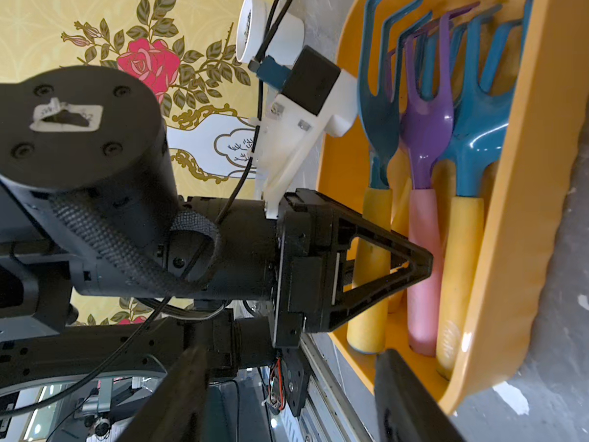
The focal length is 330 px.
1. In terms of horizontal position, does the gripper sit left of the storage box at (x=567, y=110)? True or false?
true
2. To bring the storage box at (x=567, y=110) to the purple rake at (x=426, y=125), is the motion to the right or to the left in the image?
left
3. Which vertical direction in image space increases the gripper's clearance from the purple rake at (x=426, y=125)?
down
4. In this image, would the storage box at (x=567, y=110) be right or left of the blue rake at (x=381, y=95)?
right
